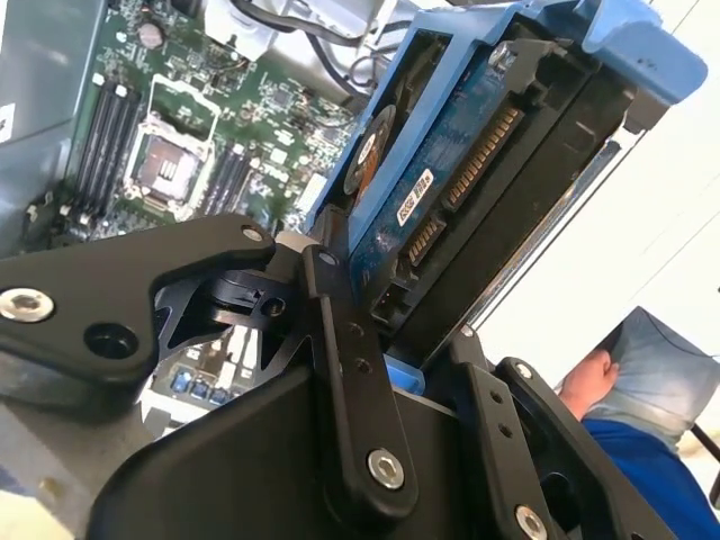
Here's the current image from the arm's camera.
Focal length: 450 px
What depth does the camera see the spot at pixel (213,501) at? The camera is 5.7 centimetres from the spot at pixel (213,501).
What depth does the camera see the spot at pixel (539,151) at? The camera is 9.1 centimetres from the spot at pixel (539,151).
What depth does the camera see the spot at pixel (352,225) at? The camera is 14.1 centimetres from the spot at pixel (352,225).
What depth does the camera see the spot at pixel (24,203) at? The camera is 42.3 centimetres from the spot at pixel (24,203).
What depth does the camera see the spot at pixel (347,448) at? The camera is 6.6 centimetres from the spot at pixel (347,448).
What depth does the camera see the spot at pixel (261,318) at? The camera is 11.0 centimetres from the spot at pixel (261,318).
